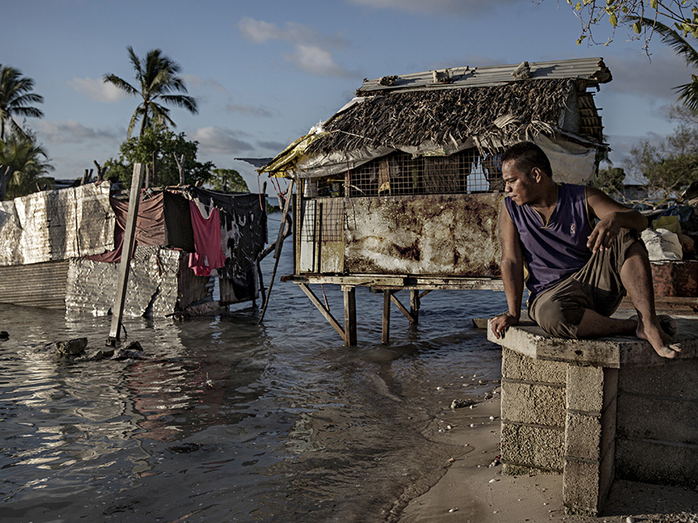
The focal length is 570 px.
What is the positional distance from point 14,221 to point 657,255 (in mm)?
16951

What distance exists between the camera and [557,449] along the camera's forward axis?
13.3 ft

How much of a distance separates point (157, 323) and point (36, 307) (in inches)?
197

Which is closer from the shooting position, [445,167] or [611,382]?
[611,382]

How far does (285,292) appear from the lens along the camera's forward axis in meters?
20.5

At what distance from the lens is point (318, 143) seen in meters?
10.5

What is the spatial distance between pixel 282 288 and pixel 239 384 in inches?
492

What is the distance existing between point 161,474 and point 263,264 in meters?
24.8

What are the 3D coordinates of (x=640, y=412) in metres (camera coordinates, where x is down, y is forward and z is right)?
(1.03, 3.85, 1.99)

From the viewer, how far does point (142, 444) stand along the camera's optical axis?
21.3 feet

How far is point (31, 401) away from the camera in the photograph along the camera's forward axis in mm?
8181

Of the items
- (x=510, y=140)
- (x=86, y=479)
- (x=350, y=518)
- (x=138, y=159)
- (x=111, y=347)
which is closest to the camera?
(x=350, y=518)

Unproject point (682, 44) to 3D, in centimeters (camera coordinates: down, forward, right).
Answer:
(-791, 2052, 1218)

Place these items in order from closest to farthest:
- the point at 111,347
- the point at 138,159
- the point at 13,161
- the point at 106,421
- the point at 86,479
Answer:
the point at 86,479
the point at 106,421
the point at 111,347
the point at 138,159
the point at 13,161

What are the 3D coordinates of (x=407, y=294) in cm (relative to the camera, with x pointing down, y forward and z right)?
(103, 1793, 186)

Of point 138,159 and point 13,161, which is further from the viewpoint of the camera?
point 13,161

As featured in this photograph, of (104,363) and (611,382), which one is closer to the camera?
(611,382)

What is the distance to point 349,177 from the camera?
10.6 meters

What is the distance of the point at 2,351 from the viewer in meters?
11.4

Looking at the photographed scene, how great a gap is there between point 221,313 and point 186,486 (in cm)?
1060

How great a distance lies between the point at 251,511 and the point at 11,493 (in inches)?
94.1

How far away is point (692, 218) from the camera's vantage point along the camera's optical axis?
1389 centimetres

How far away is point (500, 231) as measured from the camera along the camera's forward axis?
400cm
